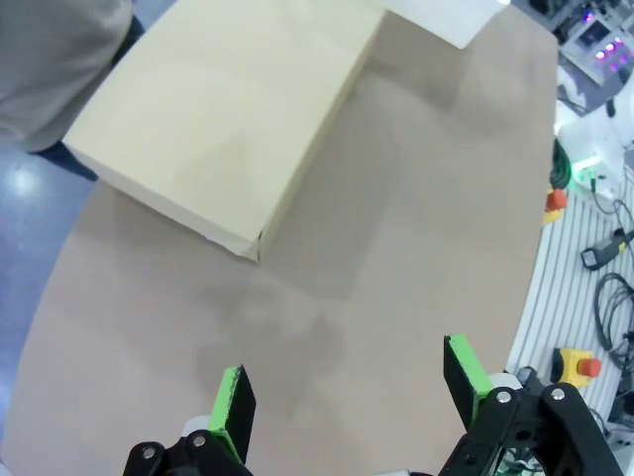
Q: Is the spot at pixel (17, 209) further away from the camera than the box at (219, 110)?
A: yes
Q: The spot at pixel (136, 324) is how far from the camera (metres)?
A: approx. 0.373 m
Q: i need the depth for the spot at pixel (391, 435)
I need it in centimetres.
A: approx. 40.5 cm
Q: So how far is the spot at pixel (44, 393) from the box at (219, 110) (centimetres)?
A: approx. 40.5 cm
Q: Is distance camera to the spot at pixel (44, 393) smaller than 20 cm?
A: no
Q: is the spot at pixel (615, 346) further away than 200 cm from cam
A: no
